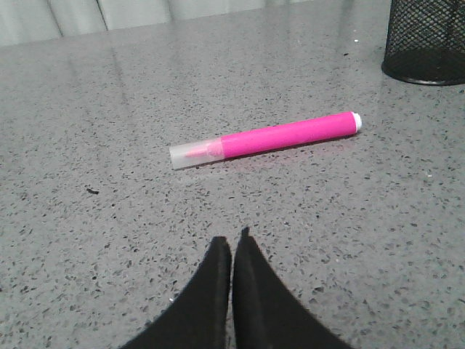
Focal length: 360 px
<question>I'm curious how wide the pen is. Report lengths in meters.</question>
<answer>approx. 0.016 metres</answer>
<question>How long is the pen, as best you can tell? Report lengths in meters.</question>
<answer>approx. 0.129 metres</answer>
